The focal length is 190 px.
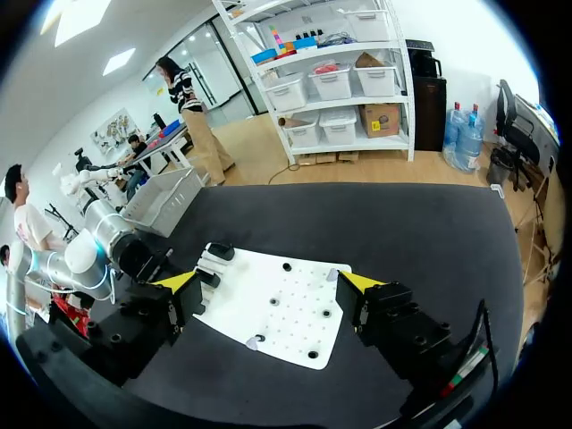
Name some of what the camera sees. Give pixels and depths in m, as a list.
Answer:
- board (278, 313): 0.246 m

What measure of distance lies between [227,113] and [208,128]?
2.189m

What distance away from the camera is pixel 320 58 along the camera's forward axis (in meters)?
1.233

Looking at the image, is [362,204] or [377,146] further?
[377,146]

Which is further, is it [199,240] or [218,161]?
[218,161]

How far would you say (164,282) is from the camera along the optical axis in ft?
0.268

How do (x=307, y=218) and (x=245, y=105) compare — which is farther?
(x=245, y=105)

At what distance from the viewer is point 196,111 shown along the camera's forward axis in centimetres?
156.3

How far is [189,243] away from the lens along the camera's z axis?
0.436 meters

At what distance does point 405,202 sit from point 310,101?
1305mm

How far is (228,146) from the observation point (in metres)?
2.837

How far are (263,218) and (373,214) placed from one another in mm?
220

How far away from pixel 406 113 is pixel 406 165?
436mm

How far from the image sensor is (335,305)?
0.224m

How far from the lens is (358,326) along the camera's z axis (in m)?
0.069

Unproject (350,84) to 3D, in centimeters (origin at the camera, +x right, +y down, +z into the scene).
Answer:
(61.5, -100.6, 120.2)

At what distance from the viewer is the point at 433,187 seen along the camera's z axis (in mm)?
274

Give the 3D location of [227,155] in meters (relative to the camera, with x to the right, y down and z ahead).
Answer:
(-0.571, -0.643, 2.172)
